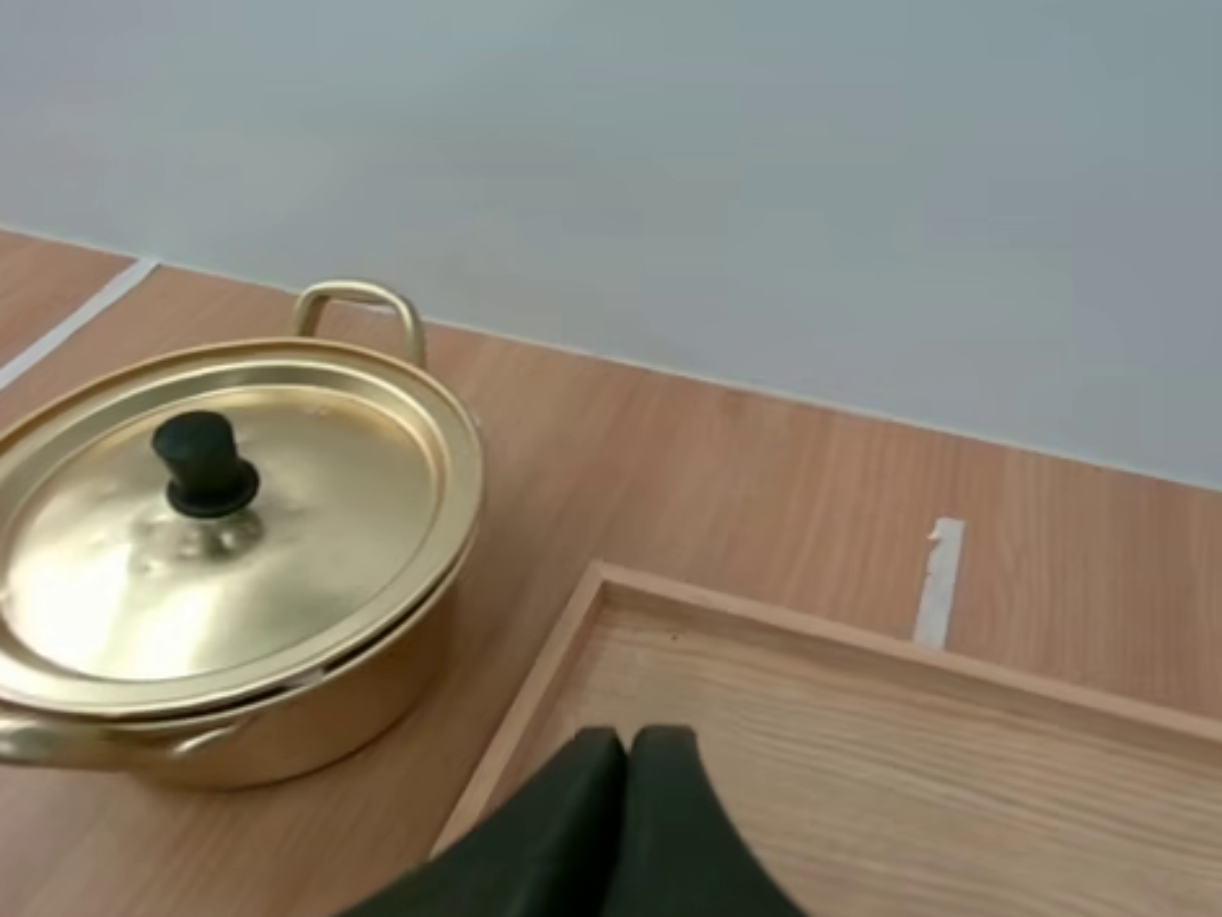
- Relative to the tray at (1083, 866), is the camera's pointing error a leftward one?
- yes
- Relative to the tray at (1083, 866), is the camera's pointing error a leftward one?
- yes
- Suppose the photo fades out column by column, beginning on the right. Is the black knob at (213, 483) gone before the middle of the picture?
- no
